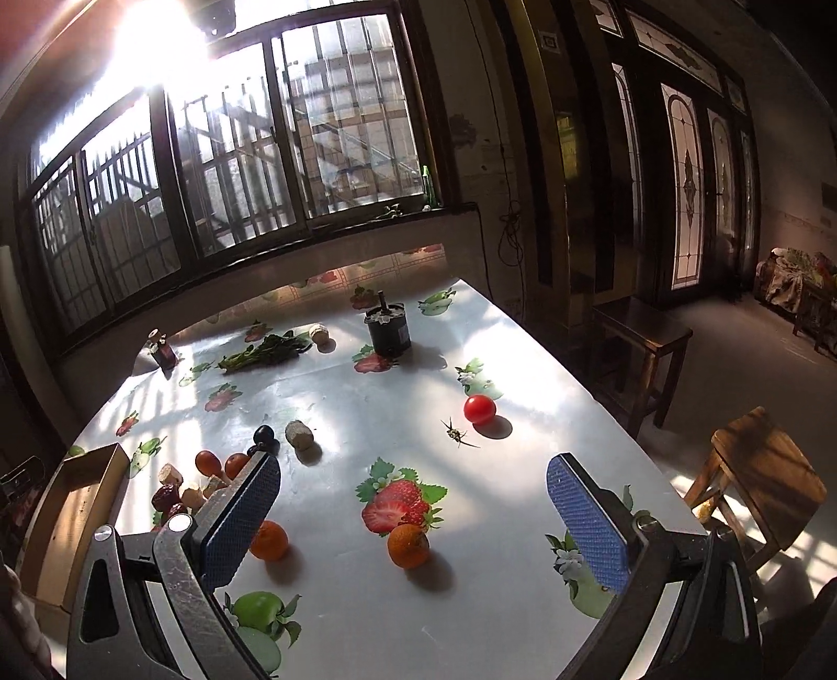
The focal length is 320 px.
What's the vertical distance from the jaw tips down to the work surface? Roughly 13.0 cm.
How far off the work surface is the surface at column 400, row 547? Roughly 2.9 cm.
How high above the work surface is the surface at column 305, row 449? Roughly 0.0 cm.
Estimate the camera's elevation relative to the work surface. Roughly 22.7 cm.
